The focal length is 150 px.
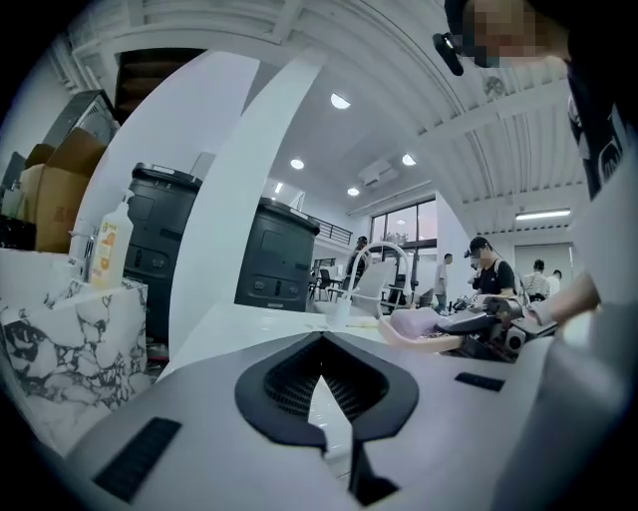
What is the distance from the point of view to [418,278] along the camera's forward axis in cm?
509.1

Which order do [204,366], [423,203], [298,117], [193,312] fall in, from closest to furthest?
[204,366] < [193,312] < [298,117] < [423,203]

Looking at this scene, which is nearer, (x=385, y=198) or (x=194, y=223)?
(x=194, y=223)

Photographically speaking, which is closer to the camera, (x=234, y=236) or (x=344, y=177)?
(x=234, y=236)

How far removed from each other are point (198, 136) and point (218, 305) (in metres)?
2.205

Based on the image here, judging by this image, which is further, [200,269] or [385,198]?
[385,198]

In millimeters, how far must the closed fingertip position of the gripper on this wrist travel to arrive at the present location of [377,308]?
1053

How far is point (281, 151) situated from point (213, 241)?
608.3cm

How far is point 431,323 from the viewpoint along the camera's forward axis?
6.86 inches

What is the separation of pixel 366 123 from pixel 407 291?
5176 mm

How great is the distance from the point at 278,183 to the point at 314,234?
17.736 feet

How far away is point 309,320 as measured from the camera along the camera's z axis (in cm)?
53.2

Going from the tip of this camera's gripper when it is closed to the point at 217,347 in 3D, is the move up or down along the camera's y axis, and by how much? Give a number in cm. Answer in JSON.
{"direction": "down", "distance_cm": 11.2}

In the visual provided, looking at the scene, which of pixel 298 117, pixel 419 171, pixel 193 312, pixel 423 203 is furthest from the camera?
pixel 423 203

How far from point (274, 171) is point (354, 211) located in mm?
4154

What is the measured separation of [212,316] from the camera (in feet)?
1.116

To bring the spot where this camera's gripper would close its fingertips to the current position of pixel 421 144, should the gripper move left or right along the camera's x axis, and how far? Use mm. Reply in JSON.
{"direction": "right", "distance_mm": 1308}

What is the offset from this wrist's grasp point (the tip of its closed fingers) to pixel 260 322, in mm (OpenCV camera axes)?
(-183, 145, 303)

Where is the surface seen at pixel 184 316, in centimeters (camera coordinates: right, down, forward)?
(-43.4, 19.5, 37.2)

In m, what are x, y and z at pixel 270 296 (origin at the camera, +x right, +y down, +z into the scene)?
(-0.278, 0.231, 0.829)

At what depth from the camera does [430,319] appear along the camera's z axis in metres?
0.178

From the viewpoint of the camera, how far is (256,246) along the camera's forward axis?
2.576 ft

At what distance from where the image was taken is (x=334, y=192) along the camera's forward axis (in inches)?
264.18

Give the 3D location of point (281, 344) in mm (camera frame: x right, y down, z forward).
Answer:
(-23, 55, 84)

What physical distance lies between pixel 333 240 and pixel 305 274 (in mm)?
6055

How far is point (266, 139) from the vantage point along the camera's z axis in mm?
522

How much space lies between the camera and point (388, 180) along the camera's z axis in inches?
212.96
